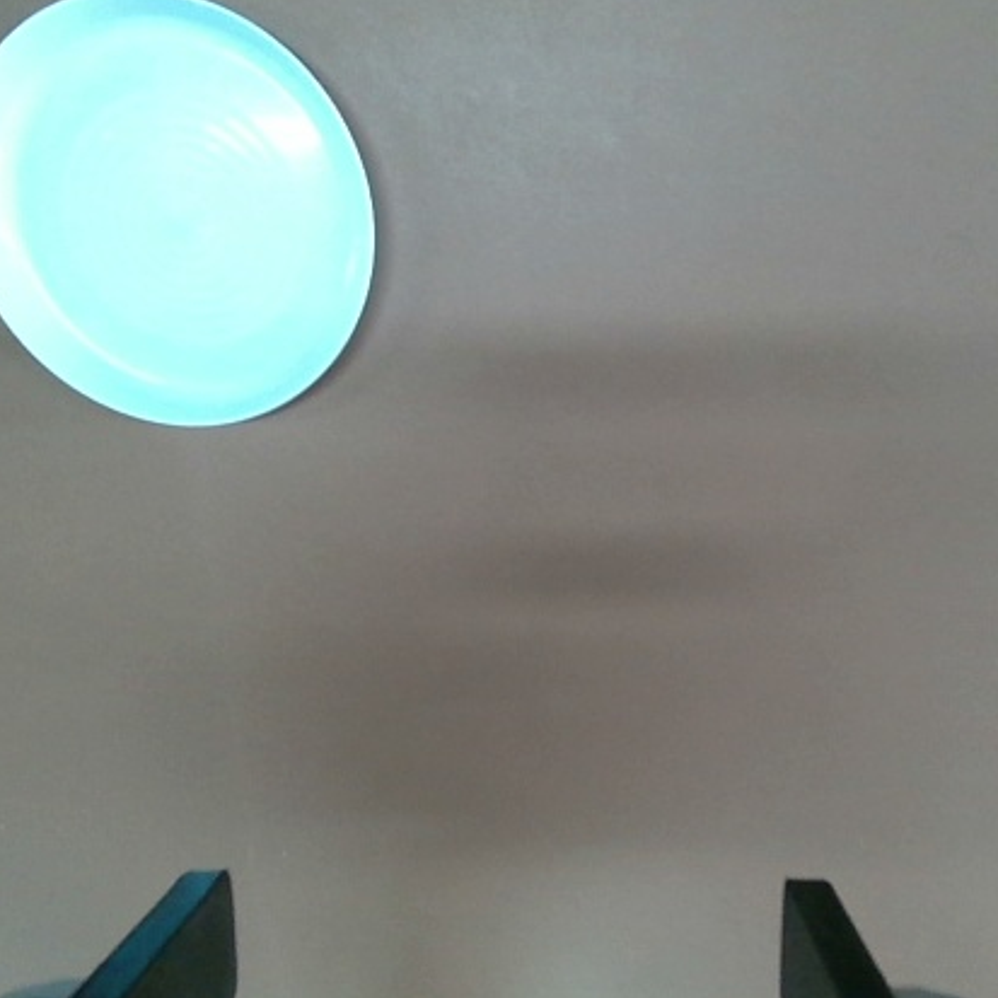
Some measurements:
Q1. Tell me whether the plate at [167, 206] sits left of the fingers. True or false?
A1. True.

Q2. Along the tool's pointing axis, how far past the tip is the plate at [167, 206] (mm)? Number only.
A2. 290

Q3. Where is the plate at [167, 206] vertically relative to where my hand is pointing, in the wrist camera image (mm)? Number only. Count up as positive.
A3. 192

